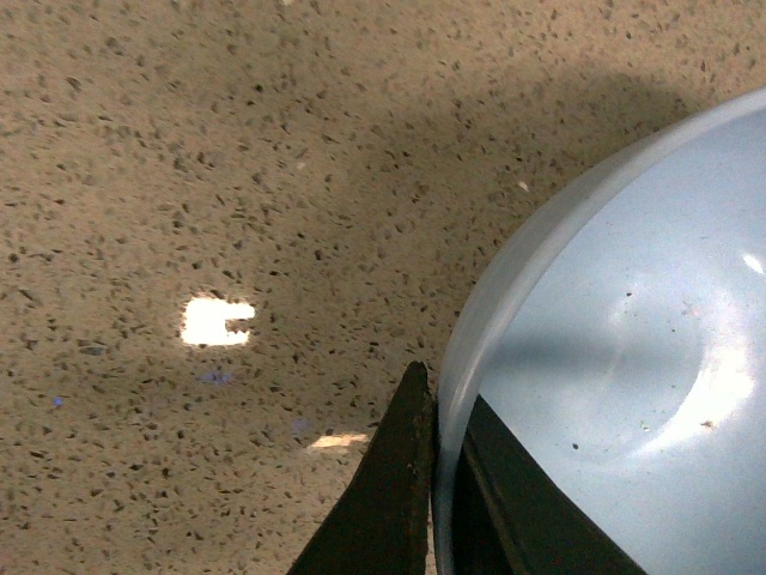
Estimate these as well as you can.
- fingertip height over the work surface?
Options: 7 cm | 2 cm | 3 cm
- 3 cm
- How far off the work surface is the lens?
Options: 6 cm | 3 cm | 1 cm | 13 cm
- 13 cm
